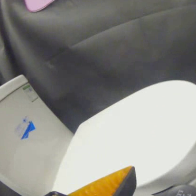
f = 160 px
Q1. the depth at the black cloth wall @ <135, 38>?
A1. Estimated at 588 mm.

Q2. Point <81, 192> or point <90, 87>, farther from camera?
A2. Point <90, 87>.

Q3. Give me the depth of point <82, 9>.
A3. 606 mm from the camera.

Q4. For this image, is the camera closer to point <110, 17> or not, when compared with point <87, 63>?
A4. yes

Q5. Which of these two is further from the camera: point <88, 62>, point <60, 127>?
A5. Farther: point <88, 62>

